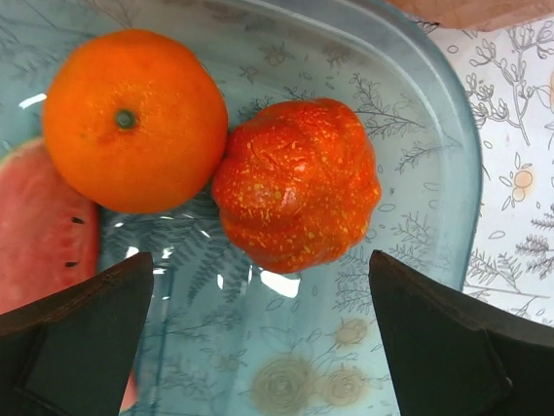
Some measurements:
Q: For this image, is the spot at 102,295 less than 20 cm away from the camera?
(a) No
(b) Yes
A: (b) Yes
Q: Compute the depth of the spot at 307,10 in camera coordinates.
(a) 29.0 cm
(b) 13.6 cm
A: (b) 13.6 cm
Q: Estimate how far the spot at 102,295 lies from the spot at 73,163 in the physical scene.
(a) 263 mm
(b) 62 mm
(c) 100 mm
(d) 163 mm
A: (b) 62 mm
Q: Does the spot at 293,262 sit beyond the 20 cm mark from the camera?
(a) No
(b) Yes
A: (a) No
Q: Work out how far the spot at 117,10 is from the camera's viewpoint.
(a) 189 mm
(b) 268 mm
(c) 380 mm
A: (a) 189 mm
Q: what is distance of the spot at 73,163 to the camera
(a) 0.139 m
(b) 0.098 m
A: (a) 0.139 m
